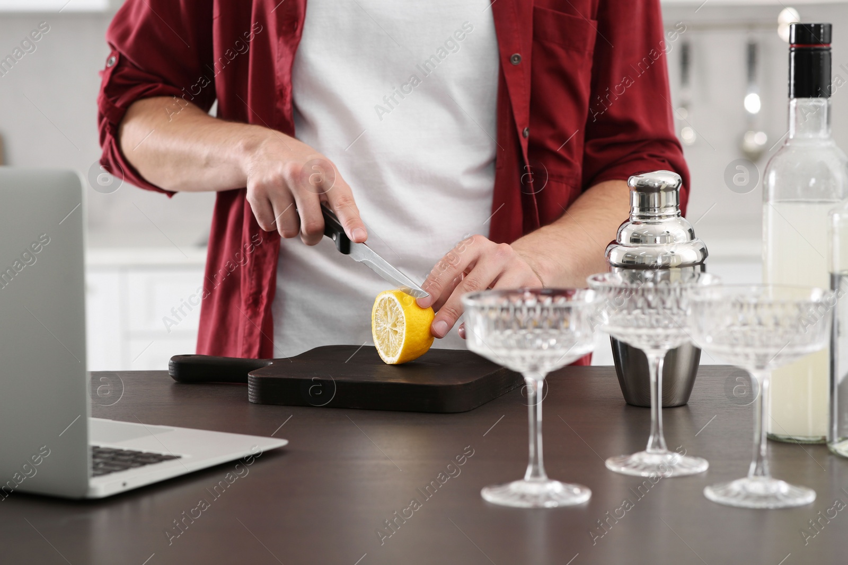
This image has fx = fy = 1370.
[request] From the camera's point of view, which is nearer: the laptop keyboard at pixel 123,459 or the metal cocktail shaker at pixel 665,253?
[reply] the laptop keyboard
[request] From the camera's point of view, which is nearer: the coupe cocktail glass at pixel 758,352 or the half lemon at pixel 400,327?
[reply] the coupe cocktail glass
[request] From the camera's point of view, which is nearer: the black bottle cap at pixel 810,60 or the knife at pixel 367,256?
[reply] the black bottle cap
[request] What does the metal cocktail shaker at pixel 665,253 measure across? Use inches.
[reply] about 3 in
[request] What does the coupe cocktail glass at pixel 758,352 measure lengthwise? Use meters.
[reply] about 0.15 m
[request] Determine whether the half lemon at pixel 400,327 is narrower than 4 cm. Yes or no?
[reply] no
